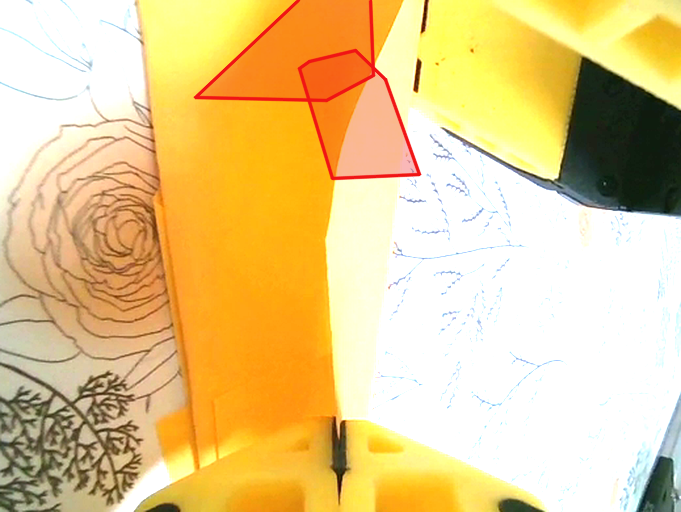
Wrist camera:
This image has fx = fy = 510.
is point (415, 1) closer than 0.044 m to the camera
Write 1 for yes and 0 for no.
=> 0
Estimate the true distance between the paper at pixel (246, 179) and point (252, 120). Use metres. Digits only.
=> 0.012
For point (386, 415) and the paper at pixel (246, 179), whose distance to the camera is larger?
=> point (386, 415)
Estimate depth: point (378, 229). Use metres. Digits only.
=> 0.107
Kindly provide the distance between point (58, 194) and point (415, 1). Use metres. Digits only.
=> 0.078
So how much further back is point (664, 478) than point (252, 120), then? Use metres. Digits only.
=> 0.355
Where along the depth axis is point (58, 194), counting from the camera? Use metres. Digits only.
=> 0.079
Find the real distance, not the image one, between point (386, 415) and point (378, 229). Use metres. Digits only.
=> 0.066
